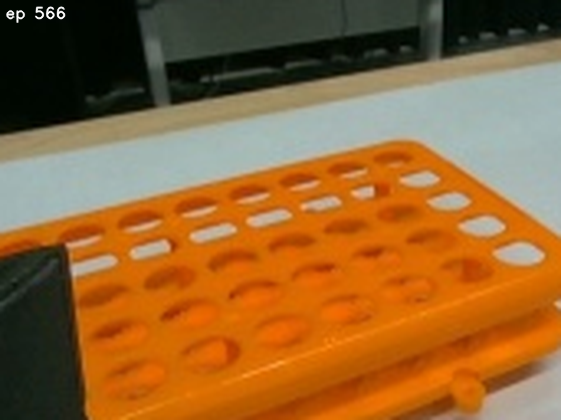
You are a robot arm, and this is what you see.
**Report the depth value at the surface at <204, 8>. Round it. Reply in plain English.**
71 inches from the camera.

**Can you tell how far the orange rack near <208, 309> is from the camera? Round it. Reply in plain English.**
About 9 inches from the camera.

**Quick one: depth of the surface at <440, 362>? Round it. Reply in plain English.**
9 inches from the camera.

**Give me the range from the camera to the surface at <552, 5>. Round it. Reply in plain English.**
Depth: 100 inches.

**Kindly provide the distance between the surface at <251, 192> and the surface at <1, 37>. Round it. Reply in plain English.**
Roughly 64 inches.

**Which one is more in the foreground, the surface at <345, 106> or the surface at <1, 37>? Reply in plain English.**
The surface at <345, 106> is closer to the camera.

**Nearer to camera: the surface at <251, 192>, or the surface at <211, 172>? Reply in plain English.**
Going with the surface at <251, 192>.

